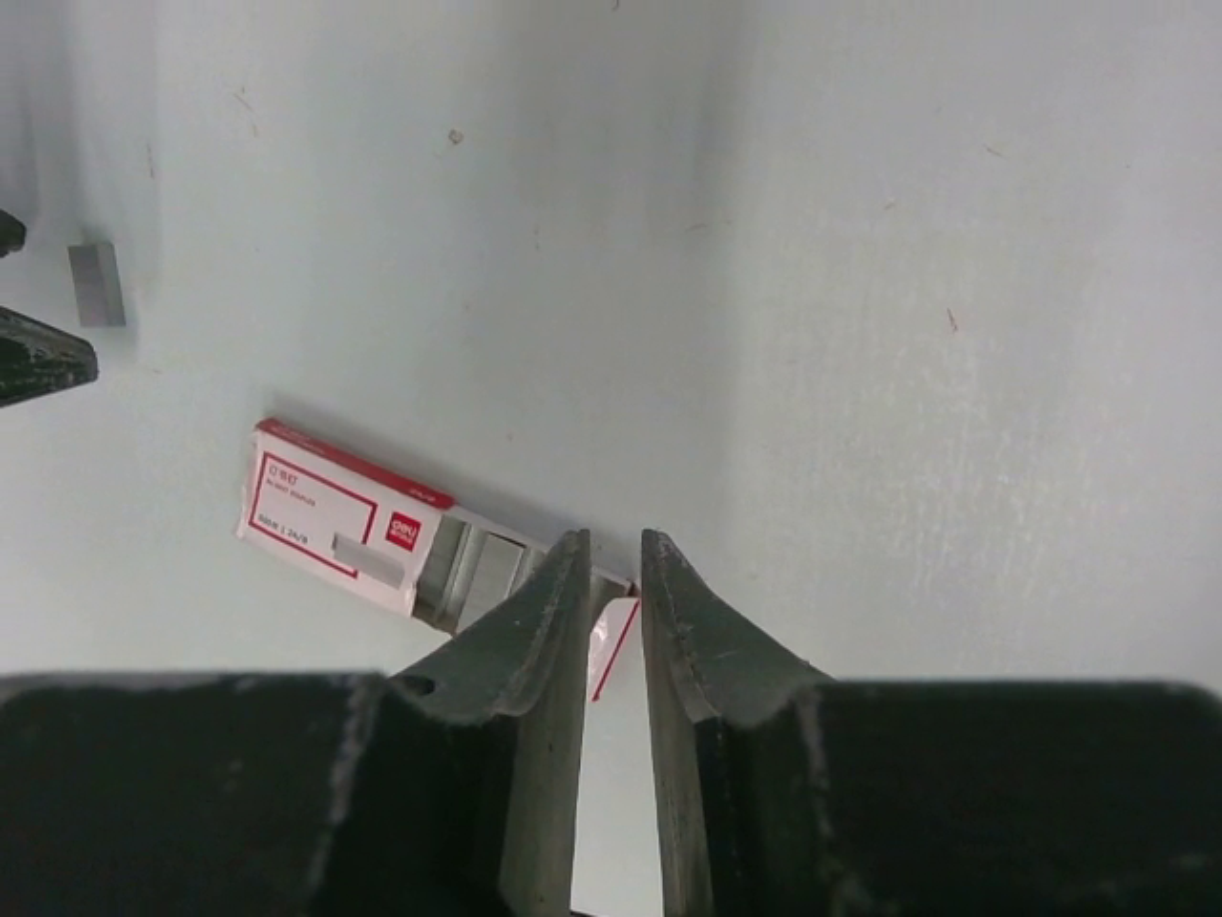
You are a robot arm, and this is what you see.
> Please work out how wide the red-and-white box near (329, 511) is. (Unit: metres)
approximately 0.039 m
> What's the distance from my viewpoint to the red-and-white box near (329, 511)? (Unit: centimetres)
approximately 23.0 cm
